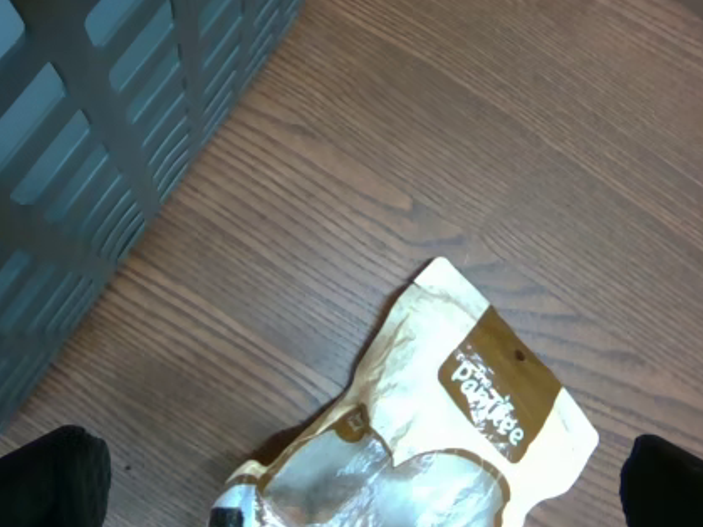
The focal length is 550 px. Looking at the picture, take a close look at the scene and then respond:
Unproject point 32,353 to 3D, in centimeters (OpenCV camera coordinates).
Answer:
(-12.5, 3.5, 21.5)

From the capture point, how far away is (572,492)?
0.333 m

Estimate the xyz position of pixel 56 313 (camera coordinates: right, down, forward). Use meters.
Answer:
(-0.115, 0.019, 0.213)

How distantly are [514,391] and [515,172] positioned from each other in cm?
14.4

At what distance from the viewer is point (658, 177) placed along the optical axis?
37.9 cm

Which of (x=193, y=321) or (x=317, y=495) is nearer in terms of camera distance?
(x=317, y=495)

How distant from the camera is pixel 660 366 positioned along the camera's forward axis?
0.356 meters

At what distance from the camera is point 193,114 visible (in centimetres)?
21.9

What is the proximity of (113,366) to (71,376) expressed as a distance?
0.022 metres

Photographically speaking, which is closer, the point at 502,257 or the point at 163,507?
the point at 163,507

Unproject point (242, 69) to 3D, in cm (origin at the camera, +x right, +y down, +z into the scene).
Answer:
(-4.9, -8.8, 24.8)

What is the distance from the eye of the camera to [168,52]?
15.8 centimetres

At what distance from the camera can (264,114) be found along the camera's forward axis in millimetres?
337

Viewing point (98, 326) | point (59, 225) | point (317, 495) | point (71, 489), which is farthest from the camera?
point (98, 326)

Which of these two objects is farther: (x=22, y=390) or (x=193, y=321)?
(x=193, y=321)

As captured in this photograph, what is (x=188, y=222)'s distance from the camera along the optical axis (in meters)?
0.319

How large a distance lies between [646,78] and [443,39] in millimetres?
155

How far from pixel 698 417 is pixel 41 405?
40.3cm

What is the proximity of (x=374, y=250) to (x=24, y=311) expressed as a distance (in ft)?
0.656

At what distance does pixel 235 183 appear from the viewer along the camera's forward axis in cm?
32.7

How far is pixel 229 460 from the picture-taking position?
30.2 cm

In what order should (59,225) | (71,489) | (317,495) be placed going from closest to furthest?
(71,489)
(59,225)
(317,495)

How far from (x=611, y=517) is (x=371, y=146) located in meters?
0.277
